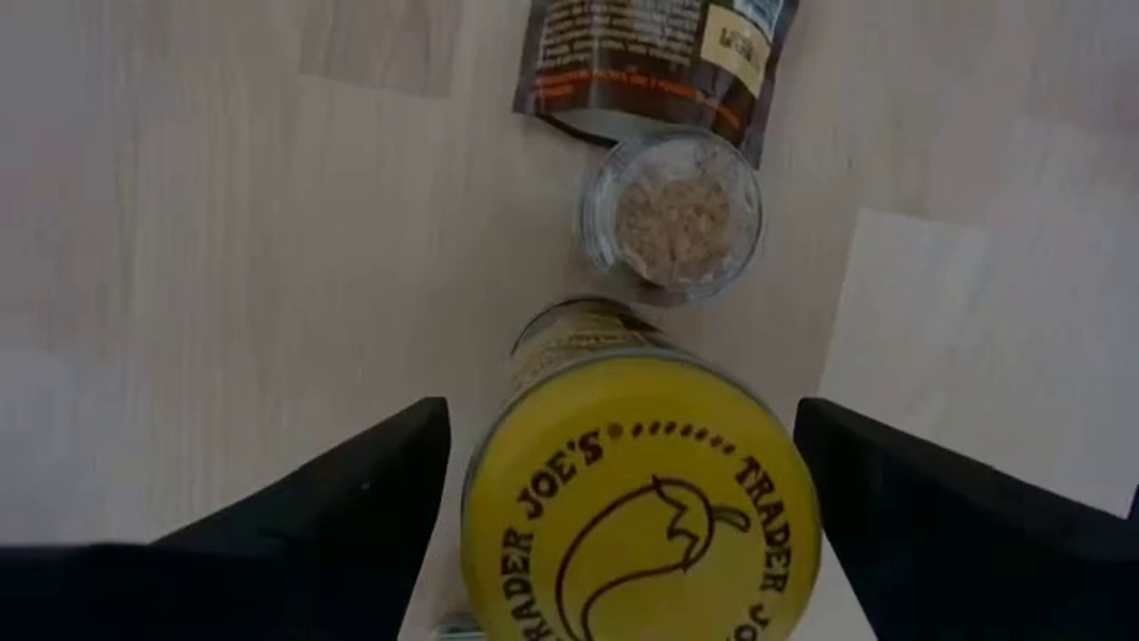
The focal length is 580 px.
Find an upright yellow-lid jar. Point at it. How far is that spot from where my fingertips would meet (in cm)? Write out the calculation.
Where the fingertips would meet: at (627, 427), depth ~ 11.0 cm
Upright yellow-lid jar: at (627, 490), depth ~ 7.0 cm
Forward = object depth - fingertip depth = 7.0 - 11.0 = -4.0 cm
Right of the fingertips ~ -0.4 cm
Down from the fingertips ~ 0.1 cm
Straight-line distance = sqrt(forward**2 + right**2 + down**2) = sqrt((-4.0)**2 + (-0.4)**2 + 0.1**2) = 4.0 cm
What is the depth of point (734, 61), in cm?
15.0
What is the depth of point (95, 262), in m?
0.17
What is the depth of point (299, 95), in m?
0.17
